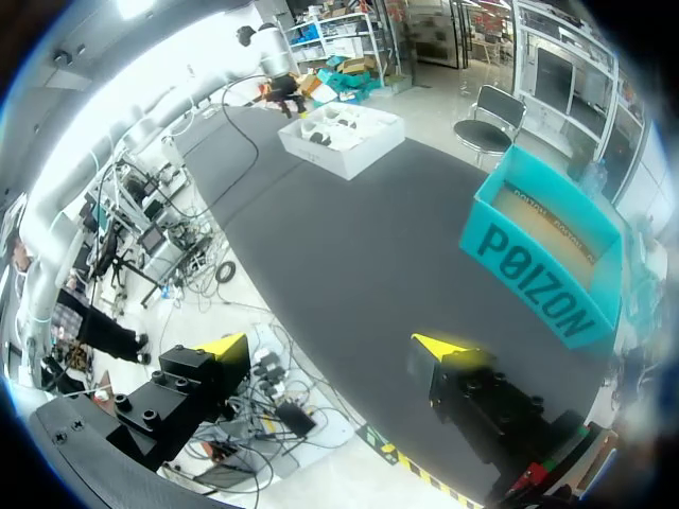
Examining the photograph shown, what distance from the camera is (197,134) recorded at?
1.574 metres

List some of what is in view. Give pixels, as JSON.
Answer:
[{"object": "teal box", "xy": [540, 275]}]

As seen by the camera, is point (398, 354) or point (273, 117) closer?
point (398, 354)

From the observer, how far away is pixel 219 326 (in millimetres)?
1398

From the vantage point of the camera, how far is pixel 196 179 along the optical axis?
989 mm

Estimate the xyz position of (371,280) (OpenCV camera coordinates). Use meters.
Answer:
(0.084, 0.050, 0.472)

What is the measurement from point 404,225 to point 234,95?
196.26 inches

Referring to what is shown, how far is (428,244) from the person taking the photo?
480 mm

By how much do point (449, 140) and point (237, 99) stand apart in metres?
4.280

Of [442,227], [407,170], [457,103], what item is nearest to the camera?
[442,227]

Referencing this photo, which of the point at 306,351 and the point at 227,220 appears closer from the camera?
the point at 306,351

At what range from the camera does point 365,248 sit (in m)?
0.515

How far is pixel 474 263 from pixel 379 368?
302 millimetres

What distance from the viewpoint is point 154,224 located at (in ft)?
4.961

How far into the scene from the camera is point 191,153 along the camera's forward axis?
4.271 feet

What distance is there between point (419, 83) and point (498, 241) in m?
3.941

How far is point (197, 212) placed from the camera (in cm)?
218.7

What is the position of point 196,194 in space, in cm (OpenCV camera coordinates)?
(-174.9, -80.4, 243.1)
